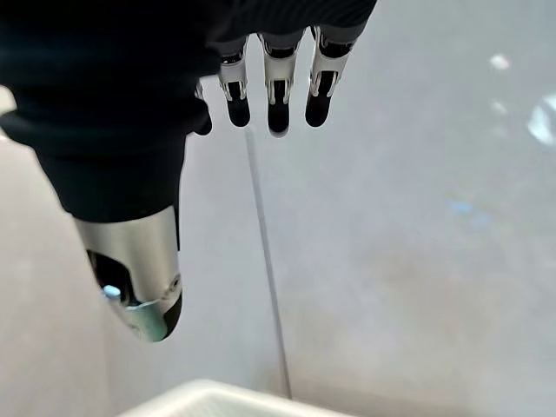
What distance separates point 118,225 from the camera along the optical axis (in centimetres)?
7.0

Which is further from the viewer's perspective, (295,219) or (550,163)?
(295,219)

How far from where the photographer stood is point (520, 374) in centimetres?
35.6

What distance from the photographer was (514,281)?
381 millimetres

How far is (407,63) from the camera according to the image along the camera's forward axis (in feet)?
1.55

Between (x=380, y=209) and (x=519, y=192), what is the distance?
187mm

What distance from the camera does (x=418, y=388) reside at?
0.43 meters

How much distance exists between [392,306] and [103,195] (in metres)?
0.51

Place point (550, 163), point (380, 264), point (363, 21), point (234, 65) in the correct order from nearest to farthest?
point (363, 21) < point (234, 65) < point (550, 163) < point (380, 264)

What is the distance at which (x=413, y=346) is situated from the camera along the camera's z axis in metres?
0.44

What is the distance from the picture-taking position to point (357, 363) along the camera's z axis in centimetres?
48.9

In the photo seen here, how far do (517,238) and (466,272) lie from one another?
0.08 metres

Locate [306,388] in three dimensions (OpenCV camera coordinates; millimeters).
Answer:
(81, 328, 539)

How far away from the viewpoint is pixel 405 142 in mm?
472

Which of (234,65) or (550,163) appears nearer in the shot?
(234,65)

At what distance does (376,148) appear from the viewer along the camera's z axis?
50.2 centimetres

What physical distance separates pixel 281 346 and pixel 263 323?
2.58 inches

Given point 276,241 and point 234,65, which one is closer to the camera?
point 234,65

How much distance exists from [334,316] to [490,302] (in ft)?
0.80

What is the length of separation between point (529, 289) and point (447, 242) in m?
0.11

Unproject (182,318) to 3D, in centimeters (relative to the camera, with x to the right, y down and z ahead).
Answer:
(-24.7, 28.9, 81.9)

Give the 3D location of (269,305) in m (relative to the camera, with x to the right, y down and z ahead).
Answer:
(0.011, 0.193, 0.630)

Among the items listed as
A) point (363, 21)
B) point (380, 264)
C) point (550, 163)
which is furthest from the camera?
point (380, 264)
